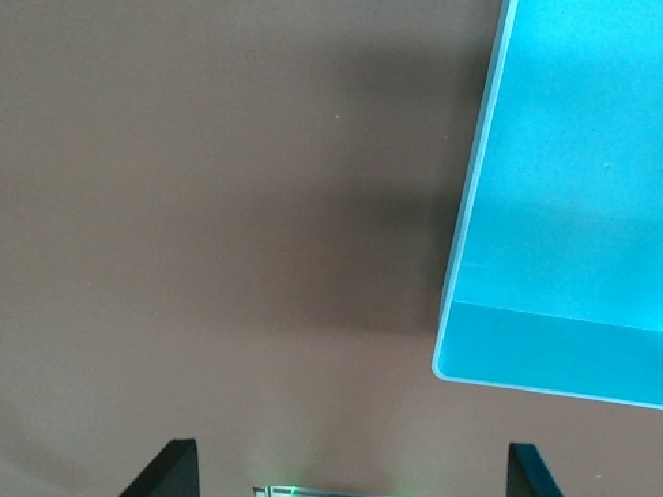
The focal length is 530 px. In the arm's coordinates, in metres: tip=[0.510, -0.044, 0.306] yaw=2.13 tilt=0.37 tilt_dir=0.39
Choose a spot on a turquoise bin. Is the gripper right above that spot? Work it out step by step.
Turquoise bin: at (639, 243)
Spot straight below the gripper: (398, 163)
Gap right in the image ≈ 0.209 m
Gap up in the image ≈ -0.068 m
Image right, in the arm's axes = (cos(yaw), sin(yaw)) = (cos(2.13), sin(2.13)) = (-0.531, 0.848)
Image up, in the arm's axes = (-sin(yaw), cos(yaw)) = (-0.848, -0.531)
Move = gap right × image right + gap up × image up = 0.209 × (-0.531, 0.848) + (-0.068) × (-0.848, -0.531) = (-0.053, 0.213) m
Goal = tip + move = (0.510, -0.044) + (-0.053, 0.213) = (0.457, 0.169) m
Length of the move = √((-0.053)² + 0.213²) = 0.219 m
Lined up (within 0.02 m)? 0.219 ≥ 0.02, so no
